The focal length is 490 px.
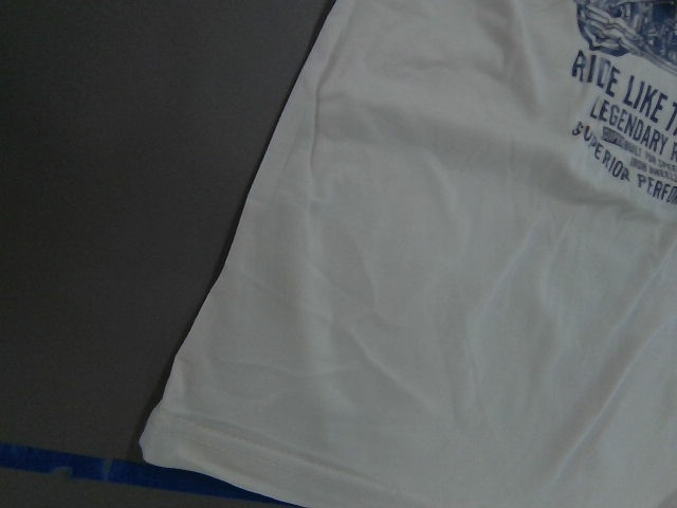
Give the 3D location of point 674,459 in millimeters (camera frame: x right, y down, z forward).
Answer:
(229, 139, 334)

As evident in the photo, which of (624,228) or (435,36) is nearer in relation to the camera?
(435,36)

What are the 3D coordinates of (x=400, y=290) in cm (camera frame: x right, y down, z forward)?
(3.1, 1.7, 25.1)

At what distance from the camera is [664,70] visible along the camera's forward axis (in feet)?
0.962

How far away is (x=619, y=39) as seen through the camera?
0.279 m

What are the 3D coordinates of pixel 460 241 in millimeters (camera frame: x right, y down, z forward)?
(64, -8, 258)

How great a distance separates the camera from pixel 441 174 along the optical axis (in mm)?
250

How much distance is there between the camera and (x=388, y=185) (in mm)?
242

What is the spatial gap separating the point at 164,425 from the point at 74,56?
0.520 ft

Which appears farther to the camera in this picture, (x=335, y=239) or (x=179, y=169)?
(x=335, y=239)

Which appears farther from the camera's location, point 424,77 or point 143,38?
point 424,77

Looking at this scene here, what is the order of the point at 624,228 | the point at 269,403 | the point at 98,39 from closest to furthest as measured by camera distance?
the point at 98,39 < the point at 269,403 < the point at 624,228

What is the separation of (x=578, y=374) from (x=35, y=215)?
0.295m

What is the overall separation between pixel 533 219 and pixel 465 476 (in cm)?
14.8

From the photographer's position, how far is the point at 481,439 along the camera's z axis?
275 mm

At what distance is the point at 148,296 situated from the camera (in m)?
0.213

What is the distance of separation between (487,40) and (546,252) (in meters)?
0.118

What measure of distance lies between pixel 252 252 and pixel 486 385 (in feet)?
0.492

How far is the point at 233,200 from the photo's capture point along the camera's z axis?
0.221 meters

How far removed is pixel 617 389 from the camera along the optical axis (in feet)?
1.007

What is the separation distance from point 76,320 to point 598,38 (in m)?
0.303

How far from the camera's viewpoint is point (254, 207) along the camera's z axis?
0.729ft

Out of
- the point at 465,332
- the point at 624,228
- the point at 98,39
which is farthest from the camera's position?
the point at 624,228
